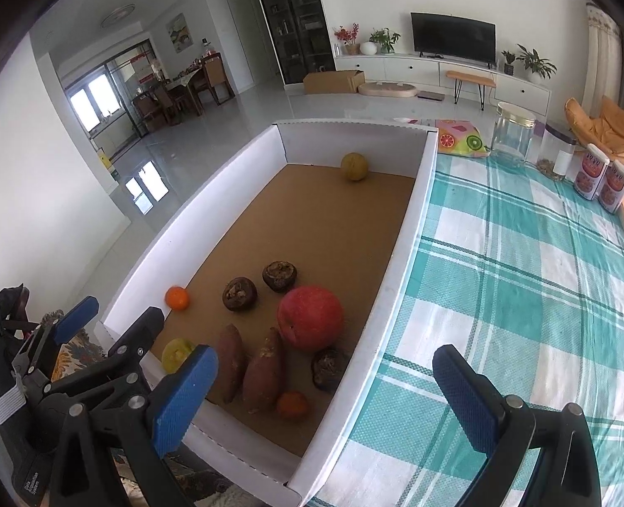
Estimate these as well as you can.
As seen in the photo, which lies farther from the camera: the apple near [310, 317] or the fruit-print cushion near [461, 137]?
fruit-print cushion
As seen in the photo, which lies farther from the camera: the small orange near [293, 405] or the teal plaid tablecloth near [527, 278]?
teal plaid tablecloth
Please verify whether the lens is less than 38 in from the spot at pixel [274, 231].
yes
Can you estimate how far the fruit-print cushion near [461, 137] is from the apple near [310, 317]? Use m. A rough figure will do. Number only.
0.48
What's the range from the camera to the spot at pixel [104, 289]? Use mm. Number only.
1320
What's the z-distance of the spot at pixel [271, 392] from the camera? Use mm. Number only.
217
